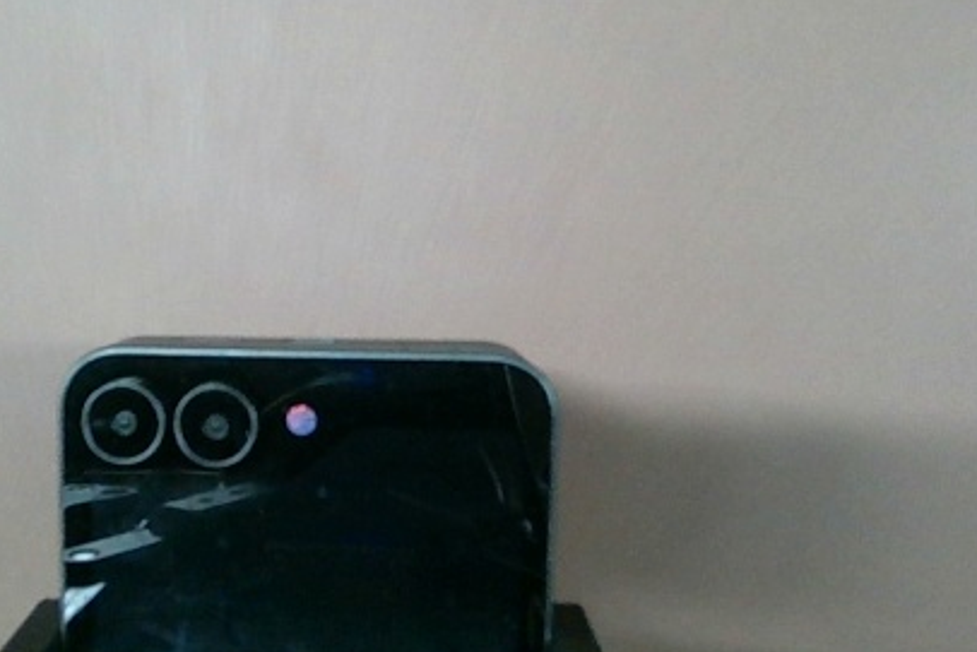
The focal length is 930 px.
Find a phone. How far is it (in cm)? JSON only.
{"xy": [306, 525], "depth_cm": 13.8}
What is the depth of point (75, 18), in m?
0.181
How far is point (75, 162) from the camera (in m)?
0.182
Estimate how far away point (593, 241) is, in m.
0.175
